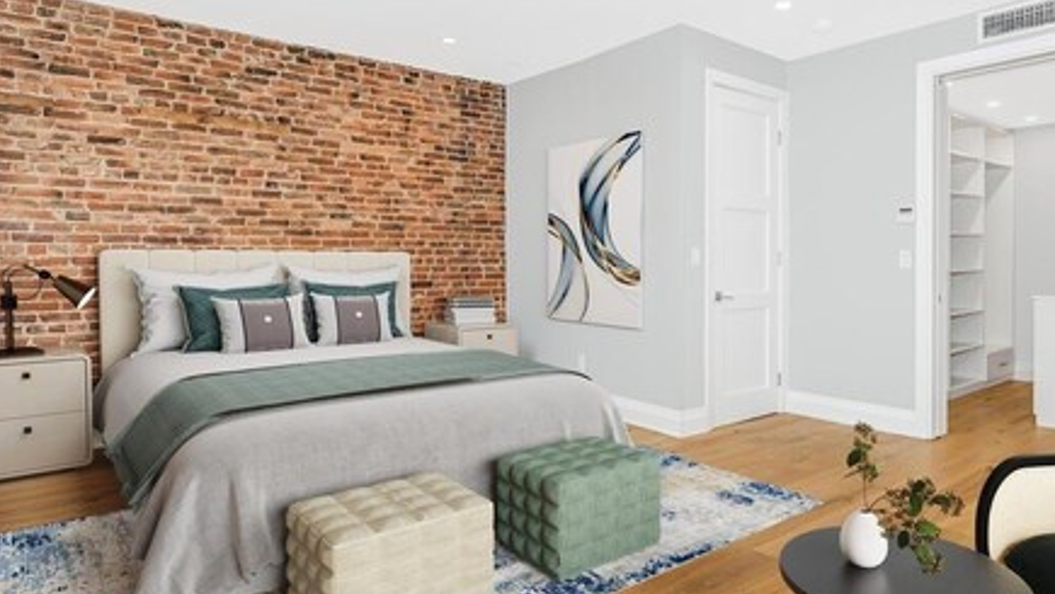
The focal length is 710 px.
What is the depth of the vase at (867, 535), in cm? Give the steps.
Edges: (863, 509), (863, 569)
Physical span ≈ 14.6 cm
Apparent span = 569 − 509 = 60 px
Depth = focal length × physical span / apparent span = 710 × 14.6 / 60 = 172.8 cm
